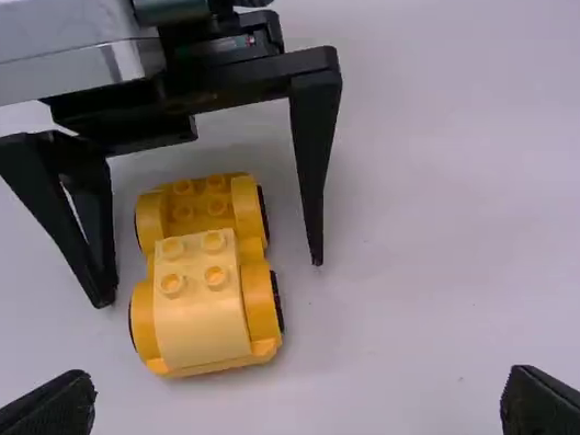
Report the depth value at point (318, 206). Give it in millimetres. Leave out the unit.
179
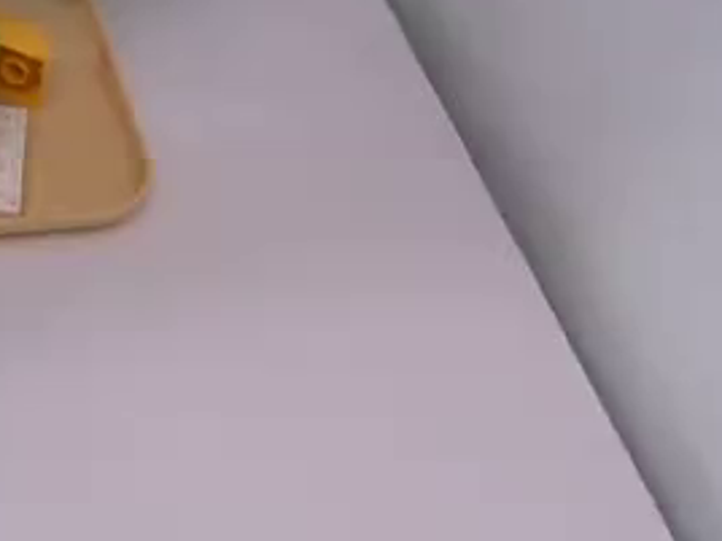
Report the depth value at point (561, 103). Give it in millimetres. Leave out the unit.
562
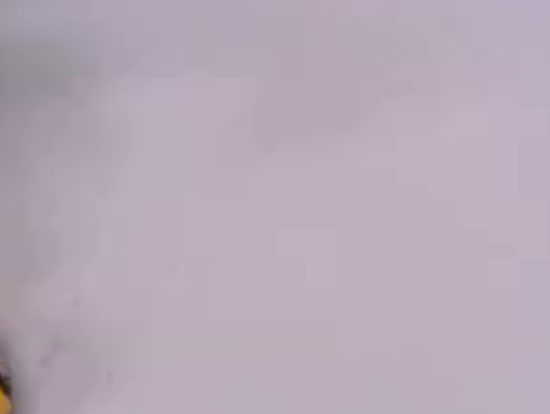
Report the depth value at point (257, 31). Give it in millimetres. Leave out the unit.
327
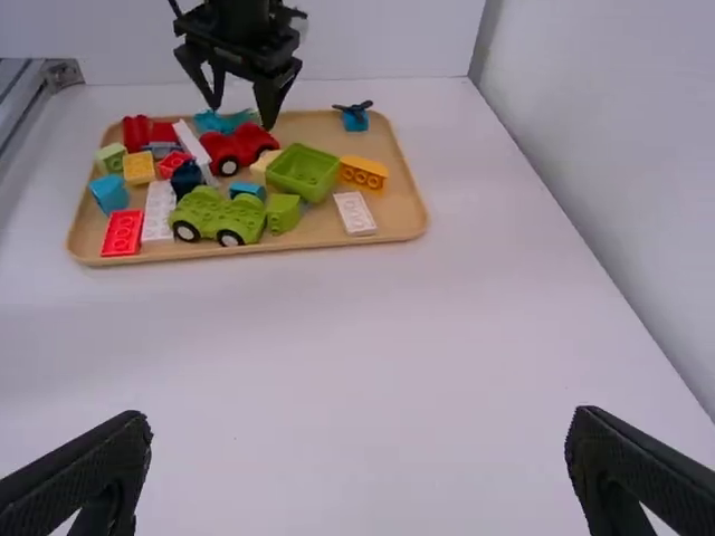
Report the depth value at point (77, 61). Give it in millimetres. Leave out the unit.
644
